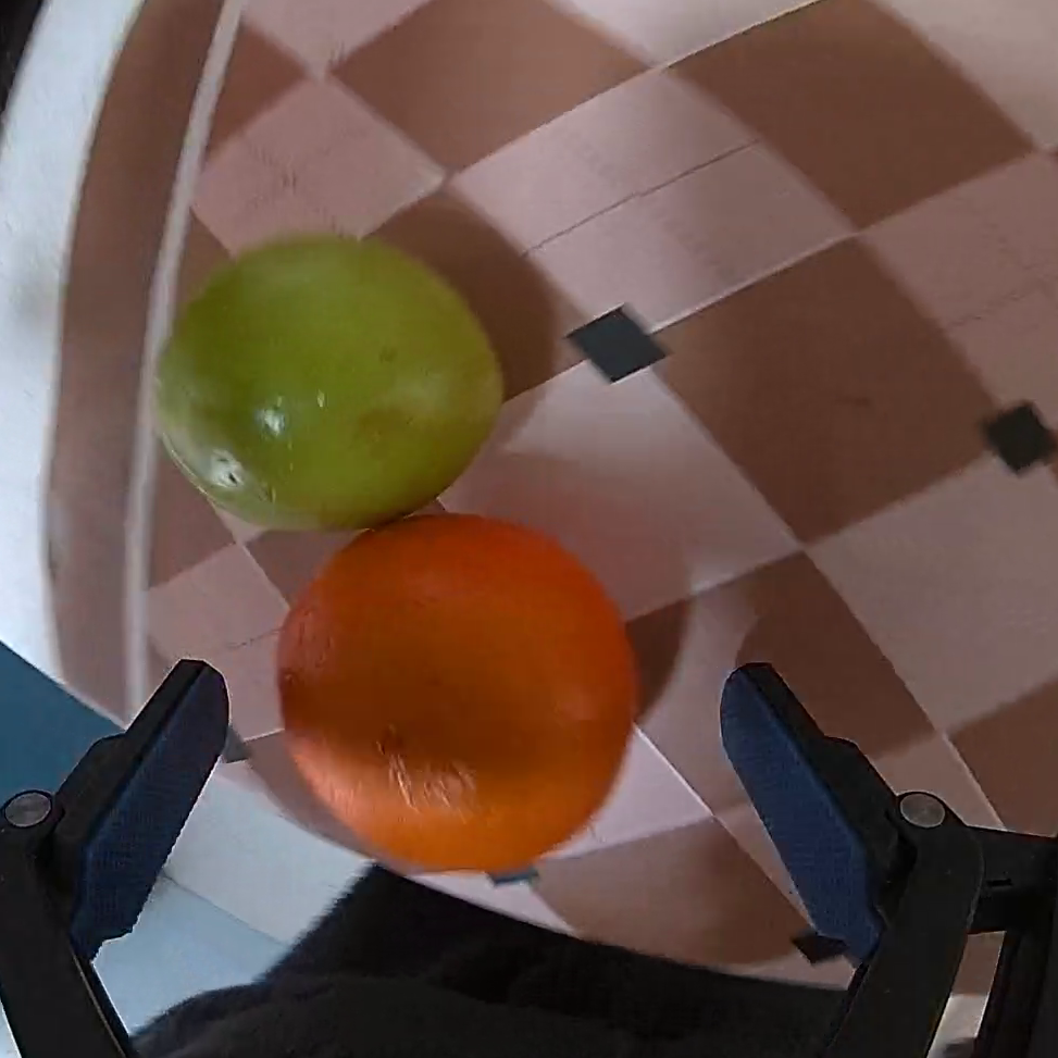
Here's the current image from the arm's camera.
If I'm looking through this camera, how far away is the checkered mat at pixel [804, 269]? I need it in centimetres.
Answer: 11.0 centimetres
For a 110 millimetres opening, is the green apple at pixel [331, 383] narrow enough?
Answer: yes
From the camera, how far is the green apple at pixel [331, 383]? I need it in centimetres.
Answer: 9.7 centimetres
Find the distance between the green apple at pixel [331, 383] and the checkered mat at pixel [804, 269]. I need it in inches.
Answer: 3.4 inches
